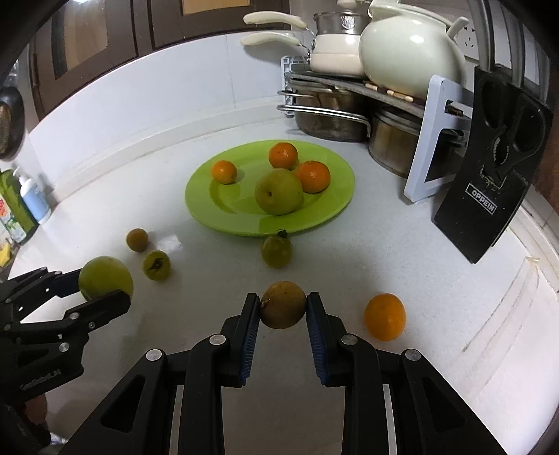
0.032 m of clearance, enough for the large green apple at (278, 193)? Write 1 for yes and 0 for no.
0
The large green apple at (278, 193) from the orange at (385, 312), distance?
Just about 0.142 m.
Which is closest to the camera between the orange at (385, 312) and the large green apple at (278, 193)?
The orange is in front.
